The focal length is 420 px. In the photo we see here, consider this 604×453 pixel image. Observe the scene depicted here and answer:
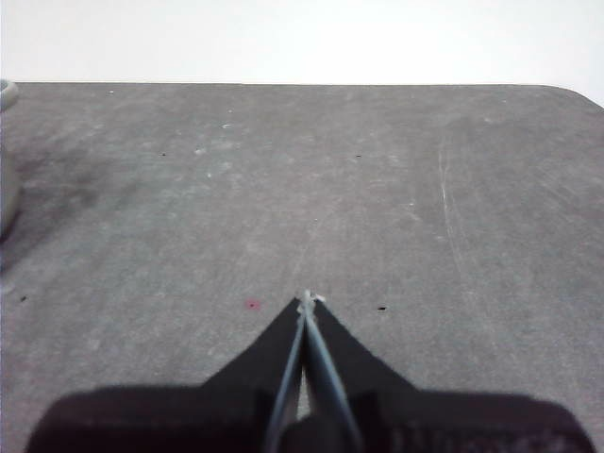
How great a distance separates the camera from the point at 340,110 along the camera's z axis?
61.8 centimetres

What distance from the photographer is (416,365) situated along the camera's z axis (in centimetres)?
25.4

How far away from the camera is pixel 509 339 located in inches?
10.67

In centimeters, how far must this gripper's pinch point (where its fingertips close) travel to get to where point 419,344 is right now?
15.8

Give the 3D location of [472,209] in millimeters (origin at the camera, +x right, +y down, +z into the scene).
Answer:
(152, -15, 398)

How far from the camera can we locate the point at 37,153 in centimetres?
49.0

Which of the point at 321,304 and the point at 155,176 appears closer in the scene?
the point at 321,304

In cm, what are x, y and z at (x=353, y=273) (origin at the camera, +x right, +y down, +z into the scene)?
(3.3, 3.7, 32.3)

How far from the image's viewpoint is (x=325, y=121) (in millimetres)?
585

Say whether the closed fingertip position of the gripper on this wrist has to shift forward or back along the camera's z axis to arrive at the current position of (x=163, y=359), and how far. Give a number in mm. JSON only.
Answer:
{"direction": "forward", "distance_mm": 123}

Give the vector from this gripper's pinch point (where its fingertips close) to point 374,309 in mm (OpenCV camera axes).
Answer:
(44, 32, 158)

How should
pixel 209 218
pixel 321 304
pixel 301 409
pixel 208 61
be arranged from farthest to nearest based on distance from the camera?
pixel 208 61 → pixel 209 218 → pixel 301 409 → pixel 321 304

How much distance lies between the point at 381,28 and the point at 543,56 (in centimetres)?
26.7

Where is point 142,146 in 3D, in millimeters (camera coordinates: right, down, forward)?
(-198, -93, 508)

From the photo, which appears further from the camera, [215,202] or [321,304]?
[215,202]

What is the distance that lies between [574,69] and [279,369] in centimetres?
80.8

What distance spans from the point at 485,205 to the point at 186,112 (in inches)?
16.54

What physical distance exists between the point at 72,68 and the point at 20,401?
2.124 ft

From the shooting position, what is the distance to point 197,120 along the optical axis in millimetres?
584

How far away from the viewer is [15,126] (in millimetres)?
557

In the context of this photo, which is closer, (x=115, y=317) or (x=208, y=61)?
(x=115, y=317)

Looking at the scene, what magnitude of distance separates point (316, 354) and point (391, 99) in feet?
2.023

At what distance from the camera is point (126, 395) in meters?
0.056

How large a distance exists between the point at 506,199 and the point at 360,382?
0.382 m

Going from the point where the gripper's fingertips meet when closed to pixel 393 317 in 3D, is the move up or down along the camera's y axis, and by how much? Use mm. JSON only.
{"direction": "down", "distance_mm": 36}

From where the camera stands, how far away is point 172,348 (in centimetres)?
26.3

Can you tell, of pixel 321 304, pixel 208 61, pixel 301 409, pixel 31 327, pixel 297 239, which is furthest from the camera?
pixel 208 61
